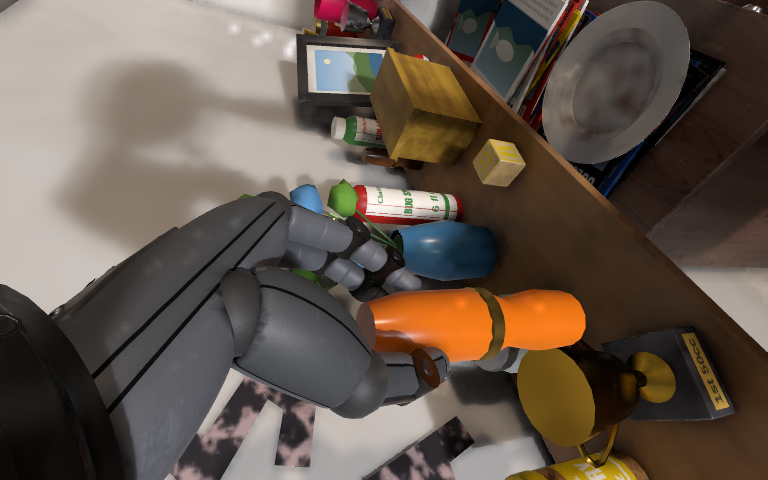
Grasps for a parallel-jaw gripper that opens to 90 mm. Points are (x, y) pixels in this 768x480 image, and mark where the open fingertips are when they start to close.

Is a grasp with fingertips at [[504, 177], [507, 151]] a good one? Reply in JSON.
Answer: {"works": false, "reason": "too_narrow"}

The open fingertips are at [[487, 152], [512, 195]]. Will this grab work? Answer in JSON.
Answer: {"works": true}

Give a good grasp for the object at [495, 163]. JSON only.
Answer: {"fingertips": [[503, 200], [509, 128]]}

